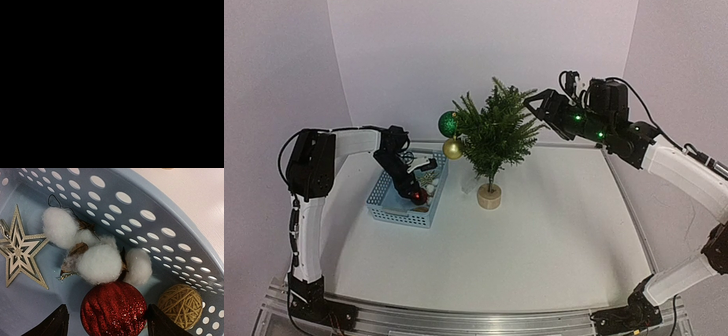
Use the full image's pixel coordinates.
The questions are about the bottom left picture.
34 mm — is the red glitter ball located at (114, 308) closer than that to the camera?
No
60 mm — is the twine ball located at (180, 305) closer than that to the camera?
No
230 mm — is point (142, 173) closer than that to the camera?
Yes
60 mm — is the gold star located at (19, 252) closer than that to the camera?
No
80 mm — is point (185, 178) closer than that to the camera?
No
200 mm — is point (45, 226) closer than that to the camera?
Yes
